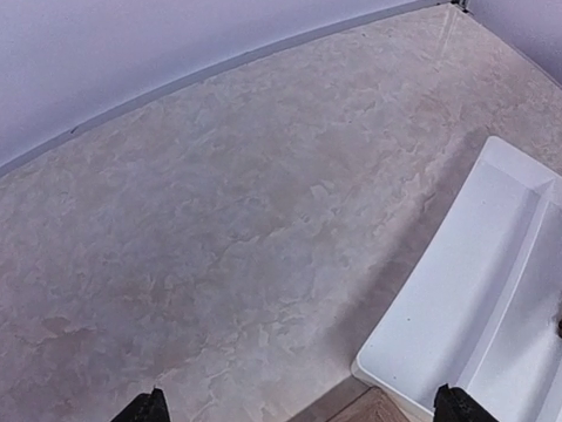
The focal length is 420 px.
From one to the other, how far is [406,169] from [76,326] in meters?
0.33

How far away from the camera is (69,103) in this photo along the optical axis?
0.43 metres

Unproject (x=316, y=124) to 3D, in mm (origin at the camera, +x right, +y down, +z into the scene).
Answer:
(36, -89, 423)

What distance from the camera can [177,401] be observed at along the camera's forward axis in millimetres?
280

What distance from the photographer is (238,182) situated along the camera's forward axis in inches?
15.14

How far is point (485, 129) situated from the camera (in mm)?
423

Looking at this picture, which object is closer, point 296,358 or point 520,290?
point 296,358

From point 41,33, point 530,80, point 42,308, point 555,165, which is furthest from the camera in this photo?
point 530,80

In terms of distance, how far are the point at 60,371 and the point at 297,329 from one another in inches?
7.78

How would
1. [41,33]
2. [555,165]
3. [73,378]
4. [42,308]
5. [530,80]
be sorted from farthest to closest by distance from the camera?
[530,80]
[555,165]
[41,33]
[42,308]
[73,378]

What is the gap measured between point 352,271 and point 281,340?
0.270 ft

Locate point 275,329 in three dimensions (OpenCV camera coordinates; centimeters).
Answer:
(-0.5, 9.1, 31.0)

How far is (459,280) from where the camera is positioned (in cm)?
32.6

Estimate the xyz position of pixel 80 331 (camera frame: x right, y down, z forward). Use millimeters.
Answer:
(-167, 99, 307)

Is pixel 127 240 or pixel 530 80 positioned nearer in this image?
pixel 127 240

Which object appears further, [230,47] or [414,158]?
[230,47]

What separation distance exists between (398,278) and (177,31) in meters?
0.36

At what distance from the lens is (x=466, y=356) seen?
0.954 feet

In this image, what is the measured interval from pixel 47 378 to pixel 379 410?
260 millimetres

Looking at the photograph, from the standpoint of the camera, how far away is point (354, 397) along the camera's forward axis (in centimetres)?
28.0

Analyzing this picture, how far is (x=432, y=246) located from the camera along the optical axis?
0.34m

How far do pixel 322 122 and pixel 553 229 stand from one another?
0.26 metres

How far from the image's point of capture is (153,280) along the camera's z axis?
332mm
